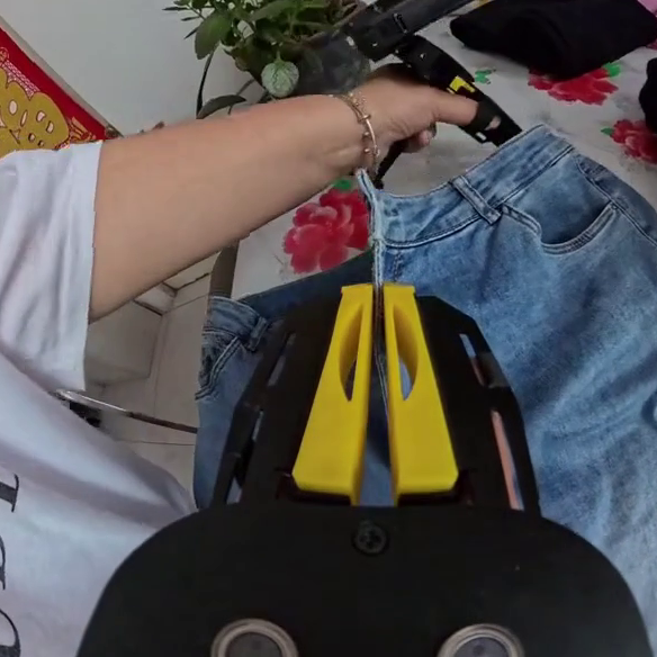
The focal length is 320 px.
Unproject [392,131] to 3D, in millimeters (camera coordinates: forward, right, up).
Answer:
(202, 45, 145)

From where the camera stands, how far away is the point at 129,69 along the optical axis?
0.667 m

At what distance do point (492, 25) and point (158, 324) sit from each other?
92.05 inches

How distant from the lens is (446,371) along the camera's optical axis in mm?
81

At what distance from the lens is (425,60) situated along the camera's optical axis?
0.579ft

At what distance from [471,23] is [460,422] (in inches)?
25.16

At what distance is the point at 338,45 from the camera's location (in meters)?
0.312

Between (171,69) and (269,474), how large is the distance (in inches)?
44.55

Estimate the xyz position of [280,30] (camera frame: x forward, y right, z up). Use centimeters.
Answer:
(24.1, -6.0, 30.7)

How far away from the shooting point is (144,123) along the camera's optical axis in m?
0.870

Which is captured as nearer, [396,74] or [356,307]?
[356,307]

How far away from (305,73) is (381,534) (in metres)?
0.462

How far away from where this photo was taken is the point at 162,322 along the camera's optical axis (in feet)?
6.890

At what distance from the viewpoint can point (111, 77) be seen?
675mm

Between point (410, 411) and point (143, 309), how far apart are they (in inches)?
90.64

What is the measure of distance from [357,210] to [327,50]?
8.79 inches

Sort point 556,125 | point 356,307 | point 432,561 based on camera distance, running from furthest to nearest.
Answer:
point 556,125 > point 356,307 > point 432,561

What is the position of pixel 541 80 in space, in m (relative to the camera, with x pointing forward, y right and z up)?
(0.297, 0.299, 0.349)

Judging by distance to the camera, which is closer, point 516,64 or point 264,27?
point 264,27

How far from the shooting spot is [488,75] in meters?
0.348

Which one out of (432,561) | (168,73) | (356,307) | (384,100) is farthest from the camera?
(168,73)

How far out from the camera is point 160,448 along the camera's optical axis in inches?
63.83
